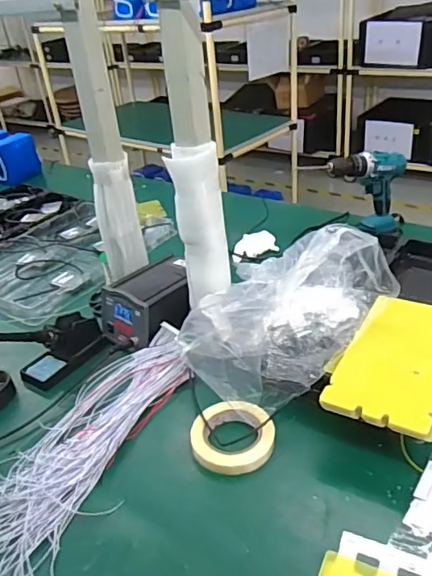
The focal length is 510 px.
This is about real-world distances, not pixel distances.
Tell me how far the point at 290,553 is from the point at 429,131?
8.179 ft

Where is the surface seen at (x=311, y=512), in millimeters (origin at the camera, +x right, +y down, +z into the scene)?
(118, 276, 623)

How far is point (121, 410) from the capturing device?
758 mm

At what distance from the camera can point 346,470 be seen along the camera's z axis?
26.61 inches

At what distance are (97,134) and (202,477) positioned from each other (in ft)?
1.848

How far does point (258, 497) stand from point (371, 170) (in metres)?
0.710

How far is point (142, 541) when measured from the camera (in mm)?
610

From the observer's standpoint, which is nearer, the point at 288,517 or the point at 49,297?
the point at 288,517

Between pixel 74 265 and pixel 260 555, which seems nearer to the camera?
pixel 260 555

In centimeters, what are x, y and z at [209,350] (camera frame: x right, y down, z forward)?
(-0.9, 9.3, 75.0)

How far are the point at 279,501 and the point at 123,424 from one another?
24.3cm

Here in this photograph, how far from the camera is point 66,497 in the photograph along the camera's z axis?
65.2 cm

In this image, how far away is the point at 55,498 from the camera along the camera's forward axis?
2.124 ft

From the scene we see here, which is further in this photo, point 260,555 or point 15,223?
point 15,223

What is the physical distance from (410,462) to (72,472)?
44.2cm

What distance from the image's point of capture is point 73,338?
887mm

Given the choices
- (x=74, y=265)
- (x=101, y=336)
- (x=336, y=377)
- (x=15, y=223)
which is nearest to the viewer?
(x=336, y=377)

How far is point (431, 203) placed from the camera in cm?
268.9

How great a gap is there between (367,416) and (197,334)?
26.1 cm

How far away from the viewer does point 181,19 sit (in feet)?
2.165

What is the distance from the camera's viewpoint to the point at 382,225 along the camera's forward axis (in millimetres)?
1139

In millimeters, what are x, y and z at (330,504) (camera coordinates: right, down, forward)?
(143, 269, 630)

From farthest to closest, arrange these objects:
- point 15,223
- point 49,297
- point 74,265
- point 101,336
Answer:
point 15,223 > point 74,265 > point 49,297 > point 101,336
